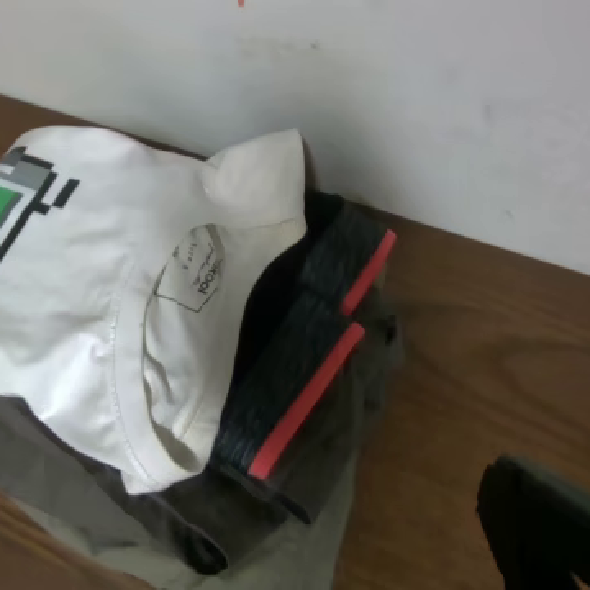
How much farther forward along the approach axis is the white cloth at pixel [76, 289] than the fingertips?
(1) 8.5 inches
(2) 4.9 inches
1
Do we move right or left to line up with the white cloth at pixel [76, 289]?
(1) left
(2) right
1
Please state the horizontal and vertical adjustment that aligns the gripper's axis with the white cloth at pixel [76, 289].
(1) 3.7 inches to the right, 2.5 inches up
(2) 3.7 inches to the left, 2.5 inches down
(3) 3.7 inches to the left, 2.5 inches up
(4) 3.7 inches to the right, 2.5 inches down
2
